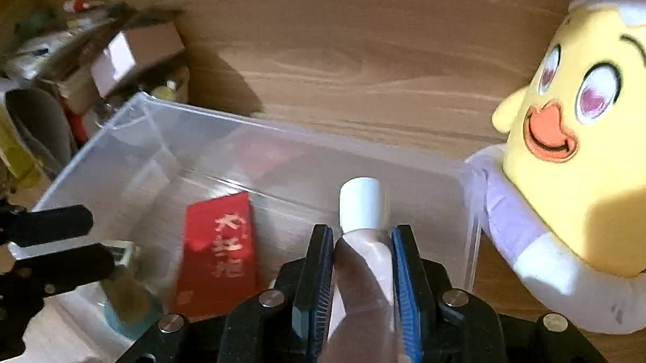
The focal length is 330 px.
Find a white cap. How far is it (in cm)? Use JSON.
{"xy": [363, 196], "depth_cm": 12.4}
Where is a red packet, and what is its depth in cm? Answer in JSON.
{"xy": [217, 264], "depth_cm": 19.0}
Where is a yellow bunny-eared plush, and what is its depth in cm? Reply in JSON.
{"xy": [626, 179], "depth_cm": 10.4}
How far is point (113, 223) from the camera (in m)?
0.20
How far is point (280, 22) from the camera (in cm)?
25.4
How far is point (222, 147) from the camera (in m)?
0.22
